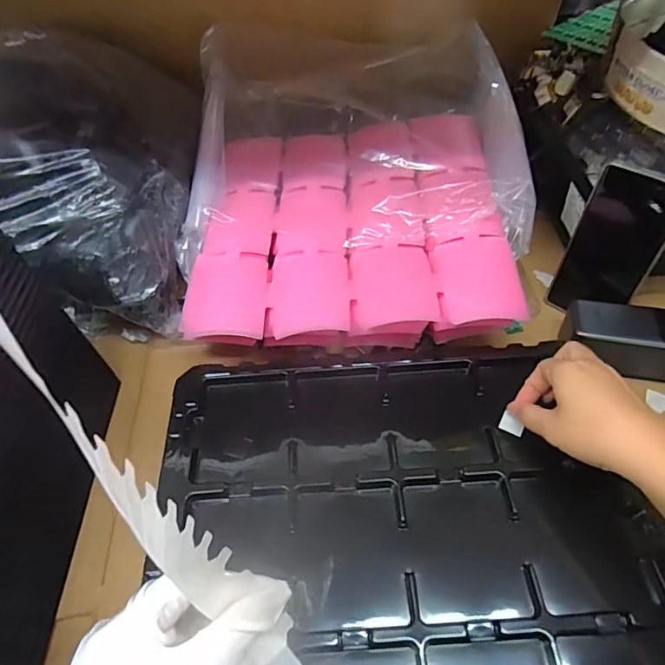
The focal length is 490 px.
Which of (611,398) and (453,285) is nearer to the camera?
(611,398)

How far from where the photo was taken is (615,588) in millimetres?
359

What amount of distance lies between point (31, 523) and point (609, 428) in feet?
1.313

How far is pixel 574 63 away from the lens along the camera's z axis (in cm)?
55.7

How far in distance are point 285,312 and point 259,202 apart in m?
0.151

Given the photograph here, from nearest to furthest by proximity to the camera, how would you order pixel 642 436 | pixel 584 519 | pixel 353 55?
pixel 642 436 → pixel 584 519 → pixel 353 55

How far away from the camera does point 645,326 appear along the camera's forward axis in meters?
0.464

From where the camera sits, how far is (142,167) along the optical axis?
1.637ft

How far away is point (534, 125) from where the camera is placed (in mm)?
610

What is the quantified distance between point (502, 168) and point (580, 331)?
7.57 inches

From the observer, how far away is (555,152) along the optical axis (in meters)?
0.577

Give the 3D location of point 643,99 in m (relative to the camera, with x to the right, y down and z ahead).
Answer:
(0.276, -0.207, 0.433)

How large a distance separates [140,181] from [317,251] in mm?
194

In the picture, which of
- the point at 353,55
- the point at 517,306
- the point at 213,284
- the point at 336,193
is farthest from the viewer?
the point at 353,55

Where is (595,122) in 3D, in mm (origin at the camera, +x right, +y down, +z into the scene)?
(289, -230, 535)

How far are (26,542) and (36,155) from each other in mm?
333

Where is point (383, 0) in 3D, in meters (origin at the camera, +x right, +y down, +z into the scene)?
(0.083, -0.540, 0.794)

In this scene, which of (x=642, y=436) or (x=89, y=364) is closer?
(x=642, y=436)

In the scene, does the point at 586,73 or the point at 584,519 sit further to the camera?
the point at 586,73

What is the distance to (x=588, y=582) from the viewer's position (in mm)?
373

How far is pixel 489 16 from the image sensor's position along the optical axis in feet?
2.562

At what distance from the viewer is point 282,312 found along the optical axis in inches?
18.24

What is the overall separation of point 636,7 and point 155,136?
0.508 metres
